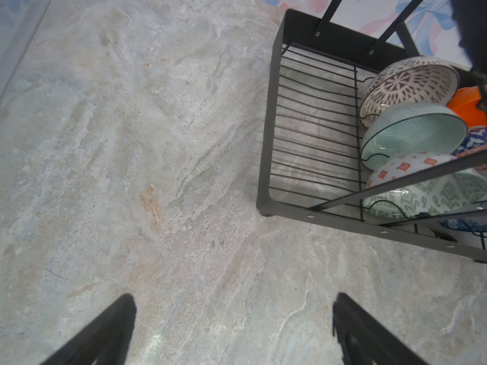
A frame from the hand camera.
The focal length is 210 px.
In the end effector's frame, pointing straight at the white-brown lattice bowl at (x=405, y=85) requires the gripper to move up.
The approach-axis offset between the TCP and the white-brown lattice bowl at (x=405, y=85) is 25.4 centimeters.
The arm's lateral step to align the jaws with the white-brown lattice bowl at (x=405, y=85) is 24.5 centimeters right.
